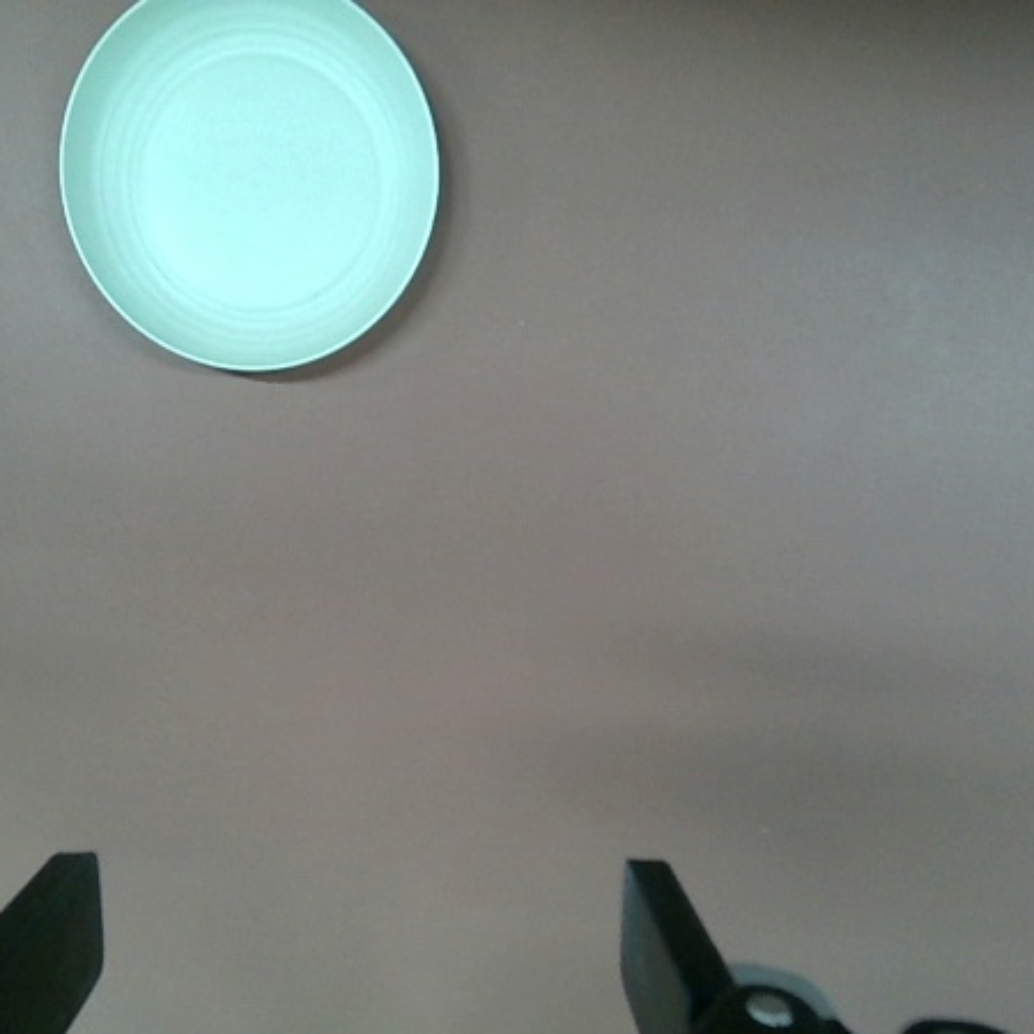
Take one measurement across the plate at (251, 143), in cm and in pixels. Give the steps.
Real size ≈ 22.7 cm
Edge pixels: (60, 186), (437, 186)
Apparent size = 437 − 60 = 377 px
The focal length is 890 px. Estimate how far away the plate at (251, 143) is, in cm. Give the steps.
Depth = focal length × real size / apparent size = 890 × 22.7 / 377 = 53.6 cm
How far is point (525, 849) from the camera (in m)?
0.618
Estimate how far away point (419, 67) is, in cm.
53.7
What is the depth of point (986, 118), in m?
0.529
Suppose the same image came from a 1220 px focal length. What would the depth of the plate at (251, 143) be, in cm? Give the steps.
Depth = focal length × real size / apparent size = 1220 × 22.7 / 377 = 73.5 cm
